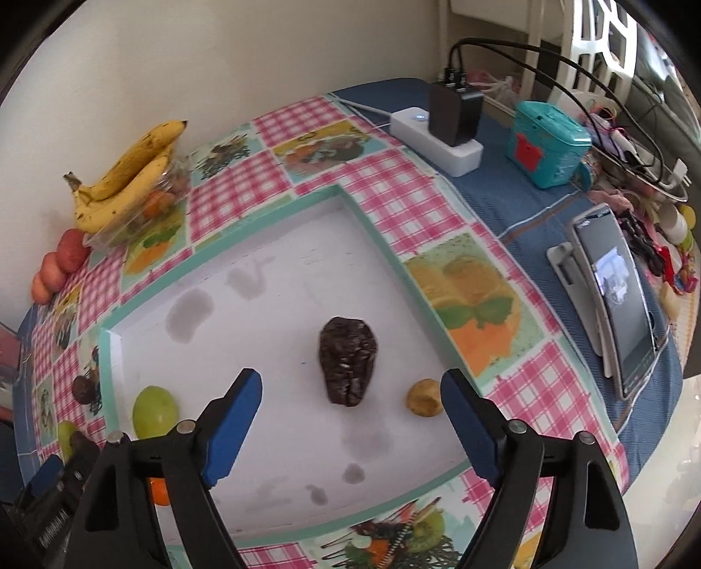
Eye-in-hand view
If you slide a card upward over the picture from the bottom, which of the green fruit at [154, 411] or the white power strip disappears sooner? The green fruit.
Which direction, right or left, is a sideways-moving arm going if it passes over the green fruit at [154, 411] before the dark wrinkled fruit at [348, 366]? Right.
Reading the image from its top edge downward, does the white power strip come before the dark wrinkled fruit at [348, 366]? Yes.
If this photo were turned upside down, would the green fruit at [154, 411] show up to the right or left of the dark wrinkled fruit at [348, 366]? Right.
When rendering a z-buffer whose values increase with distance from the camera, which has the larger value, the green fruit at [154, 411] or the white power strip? The white power strip.
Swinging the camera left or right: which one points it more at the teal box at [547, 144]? Right.
